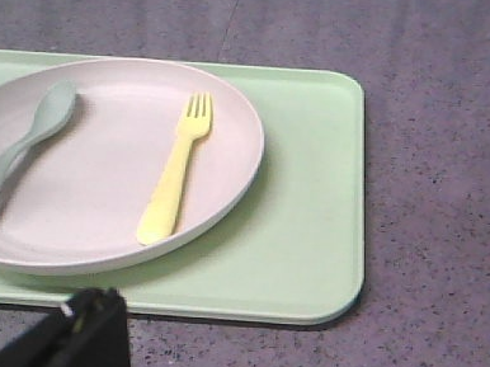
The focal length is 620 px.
fingers closest to the fork at (159,221) or the plate at (76,196)	fork
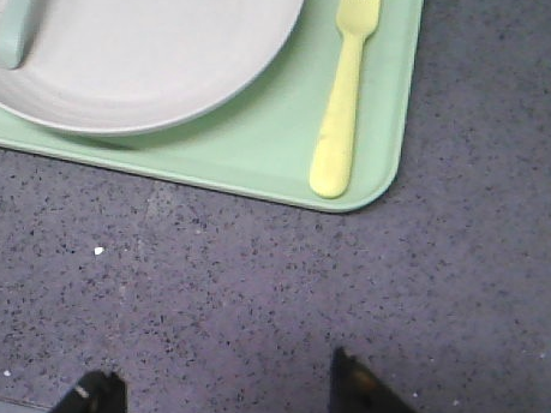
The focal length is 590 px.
fingers closest to the green tray at (249,148) or the plate at (135,53)	green tray
